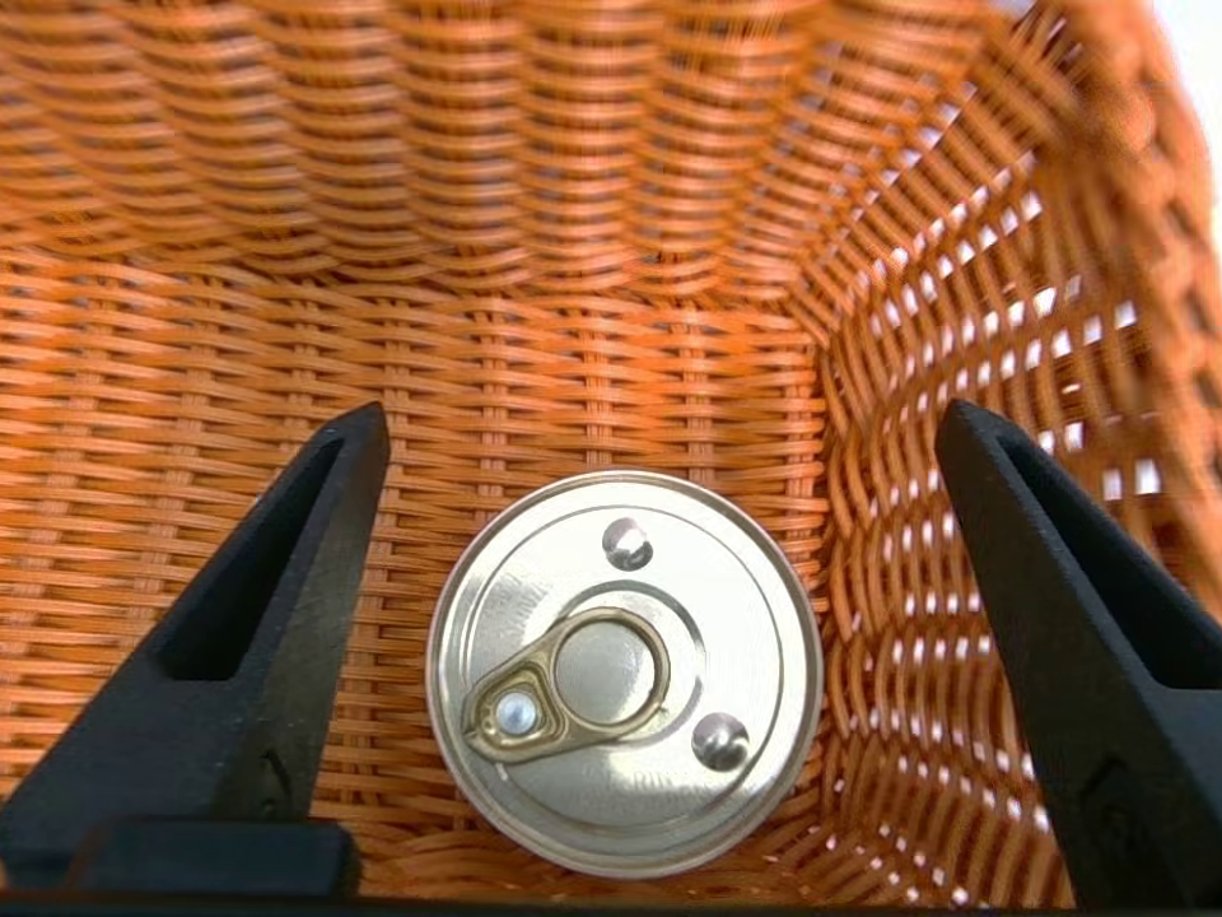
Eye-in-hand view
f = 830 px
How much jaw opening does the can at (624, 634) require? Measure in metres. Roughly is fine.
I'd put it at 0.07 m.
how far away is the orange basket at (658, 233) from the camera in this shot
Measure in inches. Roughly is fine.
Approximately 7 in.
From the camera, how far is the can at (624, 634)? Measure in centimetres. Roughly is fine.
Somewhere near 15 cm.
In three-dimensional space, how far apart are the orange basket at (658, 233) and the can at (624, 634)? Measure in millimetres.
~92 mm
